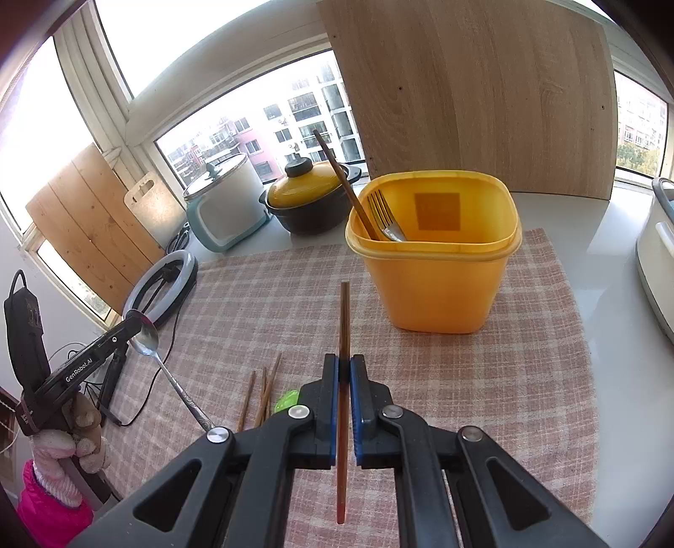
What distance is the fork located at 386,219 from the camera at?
26.4 centimetres
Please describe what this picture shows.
The picture shows a black gripper holding a chopstick above a plaid tablecloth, with a yellow-orange tub of utensils, a second gripper holding a spoon, and pots beside the windows.
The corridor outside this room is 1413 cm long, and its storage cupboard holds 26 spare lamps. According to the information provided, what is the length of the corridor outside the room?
The corridor is stated to be 1413 cm long.
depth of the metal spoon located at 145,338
21.9 centimetres
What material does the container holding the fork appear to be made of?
The container appears to be made of plastic.
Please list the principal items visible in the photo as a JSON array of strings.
["yellow-orange tub", "fork", "chopsticks", "metal spoon", "plaid tablecloth", "black grippers", "dark pot with yellow lid", "white lidded pot", "wood-patterned boards", "green object", "windows"]
